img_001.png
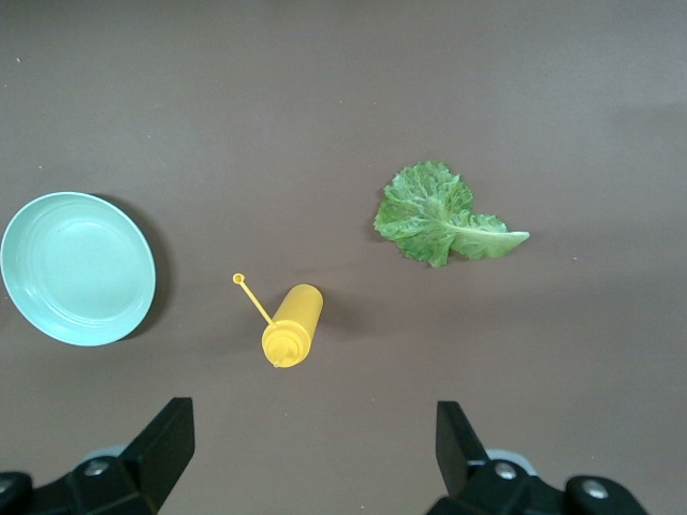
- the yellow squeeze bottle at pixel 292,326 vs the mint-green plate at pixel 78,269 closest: the yellow squeeze bottle
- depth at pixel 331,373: 558 mm
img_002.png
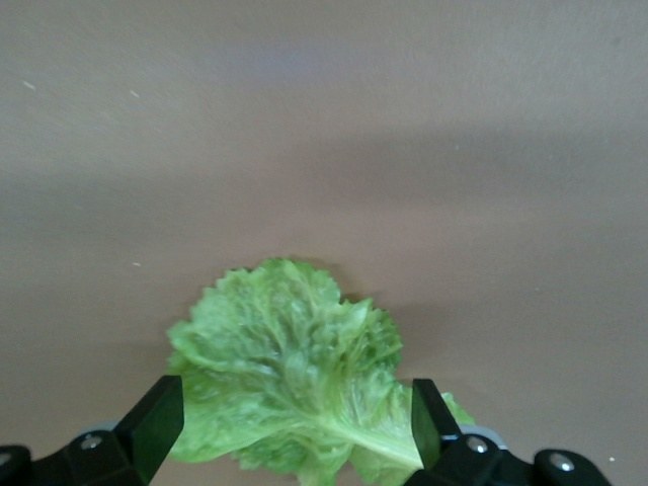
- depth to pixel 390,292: 187 mm
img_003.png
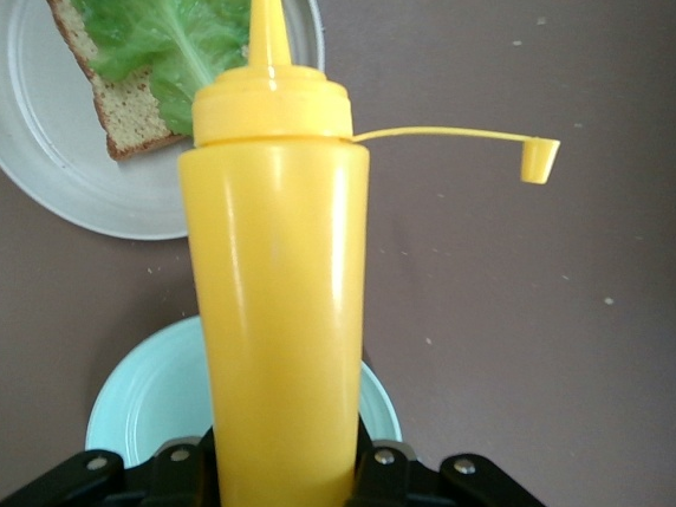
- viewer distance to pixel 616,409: 327 mm
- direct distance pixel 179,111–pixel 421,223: 159 mm
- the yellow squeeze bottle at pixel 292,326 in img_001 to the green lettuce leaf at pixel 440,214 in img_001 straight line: 219 mm
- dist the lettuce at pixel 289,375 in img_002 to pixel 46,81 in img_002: 157 mm
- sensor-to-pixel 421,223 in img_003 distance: 296 mm
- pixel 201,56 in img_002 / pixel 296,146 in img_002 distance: 51 mm
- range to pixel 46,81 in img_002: 153 mm
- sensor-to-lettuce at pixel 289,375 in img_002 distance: 176 mm
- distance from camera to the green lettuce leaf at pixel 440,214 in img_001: 489 mm
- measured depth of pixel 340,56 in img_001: 479 mm
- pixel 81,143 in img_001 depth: 512 mm
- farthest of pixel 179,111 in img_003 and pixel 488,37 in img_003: pixel 488,37 in img_003
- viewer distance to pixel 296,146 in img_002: 166 mm
